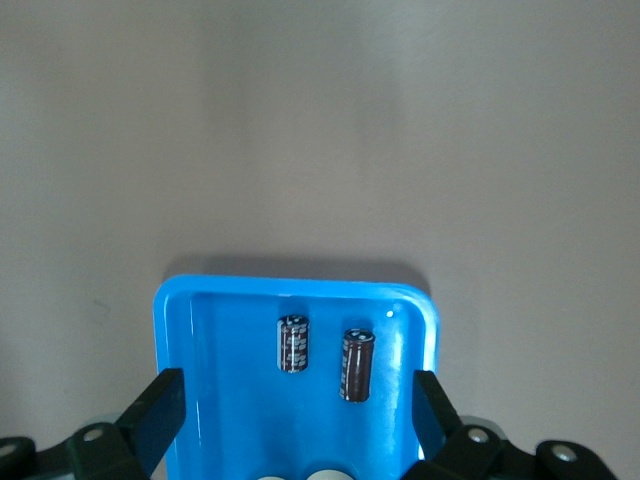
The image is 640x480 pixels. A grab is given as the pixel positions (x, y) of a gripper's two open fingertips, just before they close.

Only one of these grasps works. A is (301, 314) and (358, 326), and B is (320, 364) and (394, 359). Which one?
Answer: B

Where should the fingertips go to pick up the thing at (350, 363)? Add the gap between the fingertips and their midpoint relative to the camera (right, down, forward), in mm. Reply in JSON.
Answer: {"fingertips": [[332, 357], [382, 363]], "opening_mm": 49, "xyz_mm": [33, 112, 373]}

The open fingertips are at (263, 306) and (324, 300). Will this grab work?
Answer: No

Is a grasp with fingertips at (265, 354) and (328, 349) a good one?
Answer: Yes

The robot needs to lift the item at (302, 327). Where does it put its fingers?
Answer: [[272, 337], [321, 340]]

